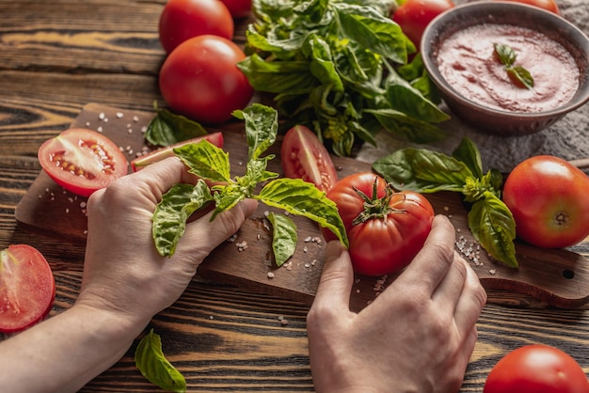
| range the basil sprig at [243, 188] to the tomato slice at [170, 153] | 8.0 cm |
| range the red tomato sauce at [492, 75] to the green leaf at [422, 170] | 9.9 cm |
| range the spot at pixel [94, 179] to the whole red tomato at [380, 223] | 21.8 cm |
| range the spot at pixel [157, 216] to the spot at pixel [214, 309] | 7.7 cm |
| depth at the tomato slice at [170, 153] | 76.6 cm |
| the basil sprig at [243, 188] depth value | 71.4 cm |
